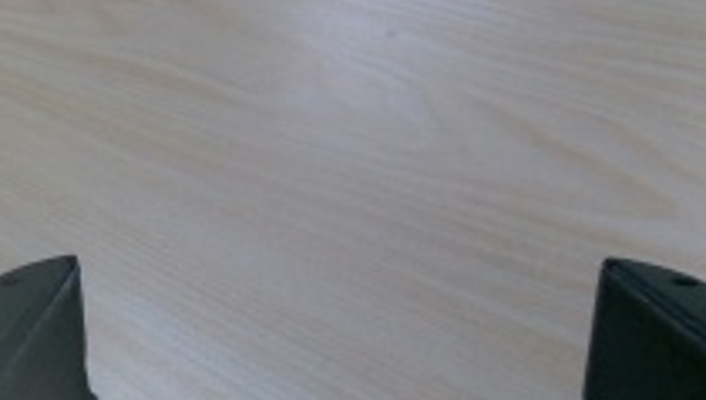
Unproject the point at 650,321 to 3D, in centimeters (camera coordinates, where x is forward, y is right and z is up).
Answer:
(8.7, 3.4, -1.4)

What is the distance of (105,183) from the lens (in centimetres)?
21.8

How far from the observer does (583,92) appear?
0.234 m

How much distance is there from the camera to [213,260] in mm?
194

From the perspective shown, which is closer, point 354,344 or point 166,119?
point 354,344

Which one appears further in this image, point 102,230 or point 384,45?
point 384,45

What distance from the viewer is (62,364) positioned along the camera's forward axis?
8.4 centimetres

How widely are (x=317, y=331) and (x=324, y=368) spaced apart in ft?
0.035

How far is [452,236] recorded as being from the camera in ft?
0.642

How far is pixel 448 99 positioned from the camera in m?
0.236

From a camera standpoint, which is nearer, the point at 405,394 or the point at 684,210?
the point at 405,394

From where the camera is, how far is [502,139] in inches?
8.69

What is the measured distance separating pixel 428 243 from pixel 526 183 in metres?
0.034

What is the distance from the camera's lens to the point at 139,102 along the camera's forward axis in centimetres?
24.6

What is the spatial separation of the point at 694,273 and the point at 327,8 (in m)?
0.158

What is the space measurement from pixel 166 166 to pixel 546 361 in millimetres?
124

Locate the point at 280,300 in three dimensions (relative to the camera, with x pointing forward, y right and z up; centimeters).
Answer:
(18.4, -1.9, -2.6)

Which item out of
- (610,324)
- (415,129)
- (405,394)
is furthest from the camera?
(415,129)

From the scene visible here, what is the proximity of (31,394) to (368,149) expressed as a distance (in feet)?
0.512

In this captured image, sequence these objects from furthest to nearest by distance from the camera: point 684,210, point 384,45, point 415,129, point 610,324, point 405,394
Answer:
point 384,45 → point 415,129 → point 684,210 → point 405,394 → point 610,324

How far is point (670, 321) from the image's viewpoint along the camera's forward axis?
8.4 centimetres

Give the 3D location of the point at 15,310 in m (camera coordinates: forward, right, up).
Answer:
(0.078, -0.038, -0.012)

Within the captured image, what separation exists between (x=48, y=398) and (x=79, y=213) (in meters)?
0.140
